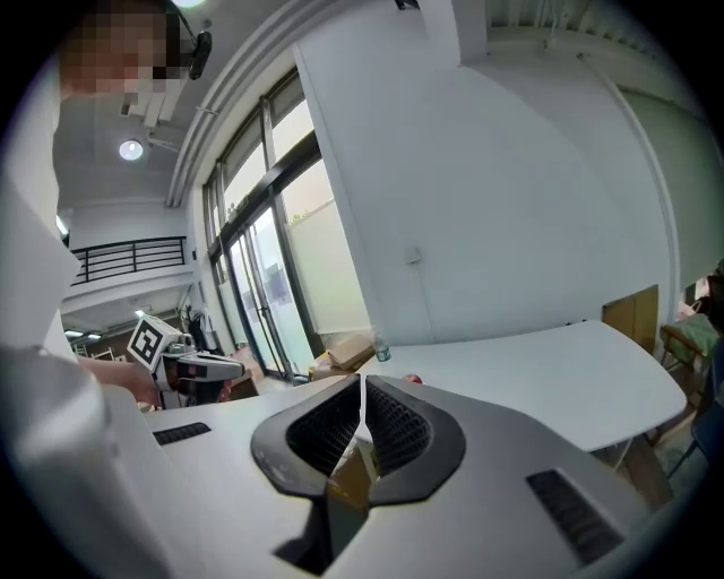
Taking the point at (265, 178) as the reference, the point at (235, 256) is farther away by 0.7 m.
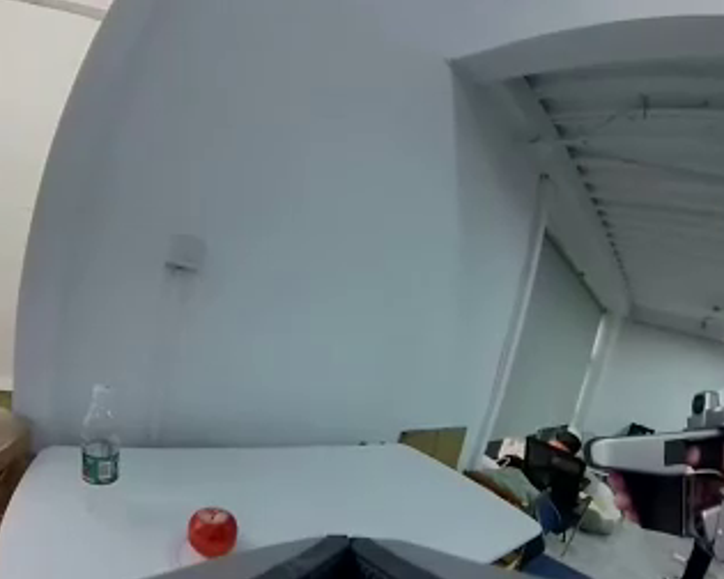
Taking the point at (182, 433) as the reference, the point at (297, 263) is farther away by 0.2 m.
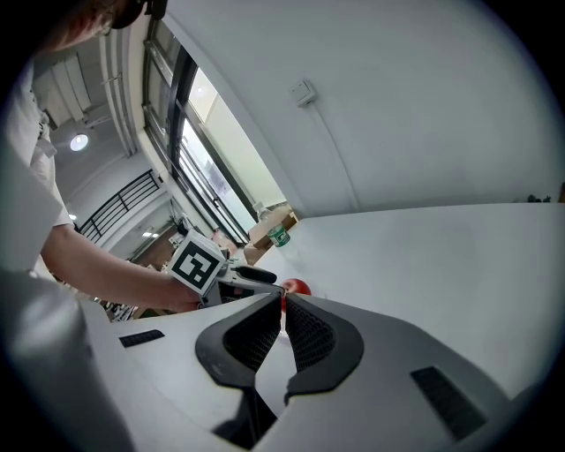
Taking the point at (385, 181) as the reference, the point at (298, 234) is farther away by 0.2 m.
